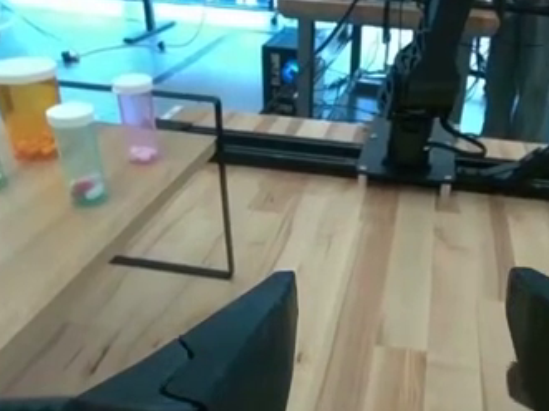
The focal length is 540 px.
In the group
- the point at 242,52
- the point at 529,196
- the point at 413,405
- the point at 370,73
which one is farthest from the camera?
the point at 242,52

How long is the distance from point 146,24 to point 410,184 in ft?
13.83

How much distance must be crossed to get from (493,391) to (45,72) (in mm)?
406

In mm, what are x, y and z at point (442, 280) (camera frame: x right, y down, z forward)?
(168, 76, 520)

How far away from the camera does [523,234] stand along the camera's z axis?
0.59 m

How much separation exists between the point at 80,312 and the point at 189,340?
457 mm

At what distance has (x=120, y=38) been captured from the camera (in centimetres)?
426.2

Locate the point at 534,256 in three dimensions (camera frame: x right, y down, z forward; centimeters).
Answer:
(28.4, 5.6, 55.2)

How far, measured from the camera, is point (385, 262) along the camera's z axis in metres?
0.55

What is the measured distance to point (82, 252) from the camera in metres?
0.32

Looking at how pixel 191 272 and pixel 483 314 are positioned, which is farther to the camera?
pixel 191 272

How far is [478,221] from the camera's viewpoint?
2.019ft

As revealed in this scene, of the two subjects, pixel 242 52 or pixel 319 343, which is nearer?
pixel 319 343

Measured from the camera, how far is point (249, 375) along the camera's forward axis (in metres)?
0.07

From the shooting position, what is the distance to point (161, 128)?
483mm

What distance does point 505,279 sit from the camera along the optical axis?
51.9 cm

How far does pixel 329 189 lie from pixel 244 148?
15.0cm

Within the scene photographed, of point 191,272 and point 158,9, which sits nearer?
point 191,272

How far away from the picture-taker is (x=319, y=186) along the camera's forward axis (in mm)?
695

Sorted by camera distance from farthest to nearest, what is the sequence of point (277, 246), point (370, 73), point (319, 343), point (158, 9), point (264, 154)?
1. point (158, 9)
2. point (370, 73)
3. point (264, 154)
4. point (277, 246)
5. point (319, 343)

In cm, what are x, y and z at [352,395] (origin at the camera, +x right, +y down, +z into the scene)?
(6.0, 14.4, 40.4)

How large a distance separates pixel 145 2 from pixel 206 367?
4.90 meters

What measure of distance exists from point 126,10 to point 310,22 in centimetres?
313.0
